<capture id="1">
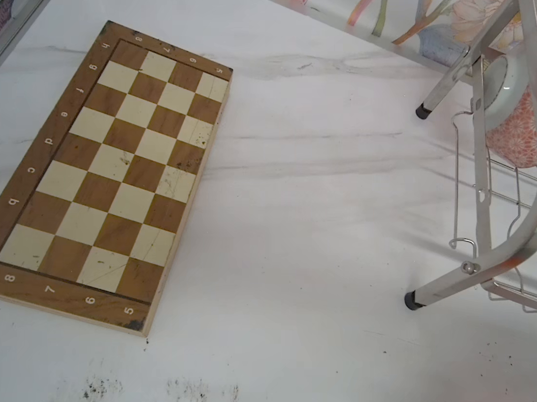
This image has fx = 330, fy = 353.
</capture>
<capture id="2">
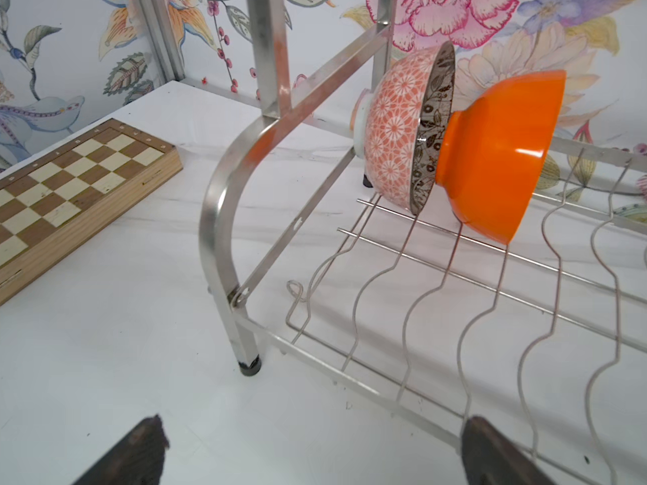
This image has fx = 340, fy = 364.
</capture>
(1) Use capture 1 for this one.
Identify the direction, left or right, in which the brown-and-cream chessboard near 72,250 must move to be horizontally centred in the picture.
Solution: Right.
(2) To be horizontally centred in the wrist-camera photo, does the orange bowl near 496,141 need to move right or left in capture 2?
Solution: Left.
